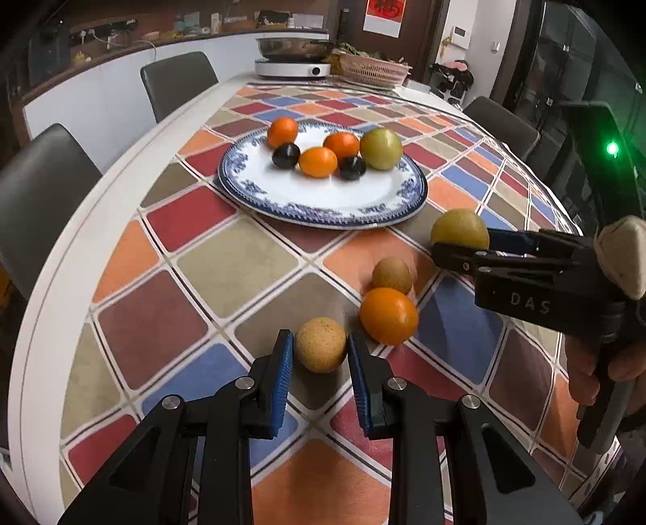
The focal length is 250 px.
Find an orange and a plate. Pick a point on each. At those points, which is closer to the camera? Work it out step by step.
Orange: pixel (389, 316), depth ≈ 12.7 cm
Plate: pixel (382, 197), depth ≈ 22.4 cm
Comparison: 12.7 < 22.4
Closer: orange
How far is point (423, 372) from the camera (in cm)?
13.4
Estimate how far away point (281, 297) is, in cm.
15.6
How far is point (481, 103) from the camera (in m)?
0.633
